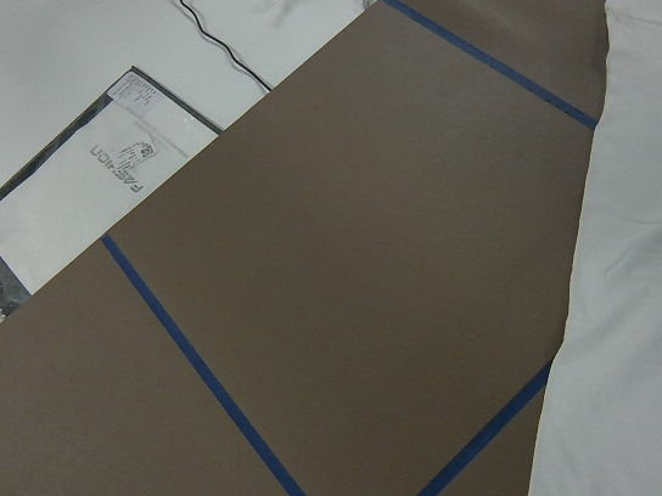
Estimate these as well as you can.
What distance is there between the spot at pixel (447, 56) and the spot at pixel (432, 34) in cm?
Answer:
Straight line: 3.5 cm.
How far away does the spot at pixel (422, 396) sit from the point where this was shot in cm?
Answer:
44.0 cm from the camera.
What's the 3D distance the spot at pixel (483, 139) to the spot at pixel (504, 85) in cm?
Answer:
About 6.4 cm, straight-line.
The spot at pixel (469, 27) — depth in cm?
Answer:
The depth is 58.7 cm.
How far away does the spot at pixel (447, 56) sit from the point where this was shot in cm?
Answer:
Depth: 57.8 cm.
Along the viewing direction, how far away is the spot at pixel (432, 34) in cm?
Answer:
59.5 cm or so.
